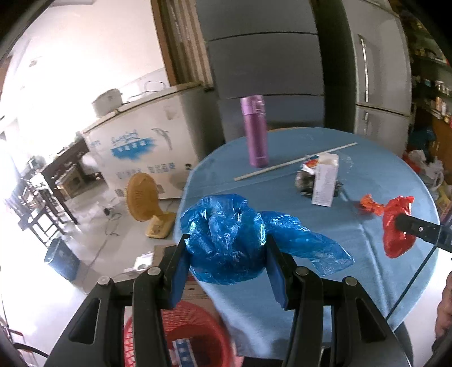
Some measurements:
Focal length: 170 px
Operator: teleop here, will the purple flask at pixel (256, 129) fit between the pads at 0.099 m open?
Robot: Yes.
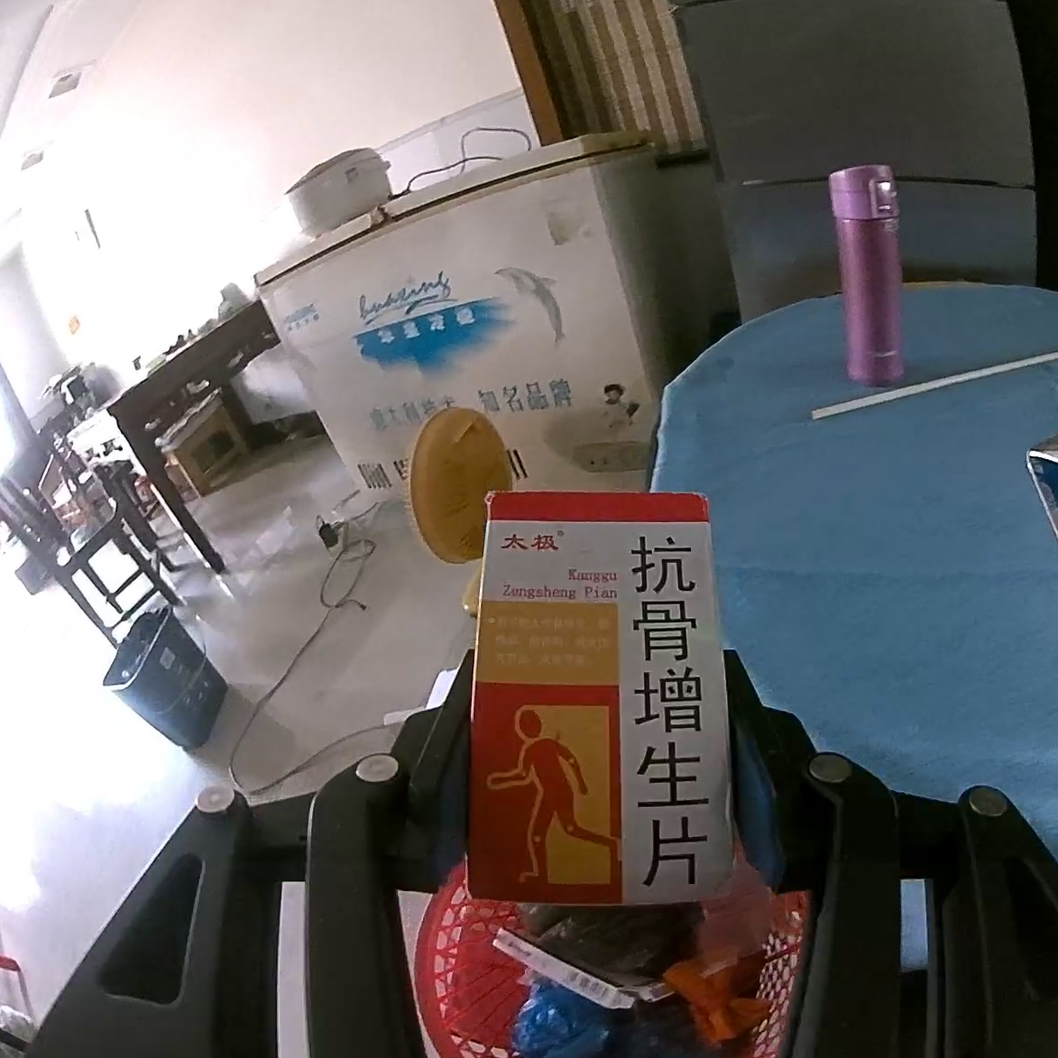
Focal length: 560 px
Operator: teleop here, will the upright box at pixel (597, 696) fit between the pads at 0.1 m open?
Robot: Yes.
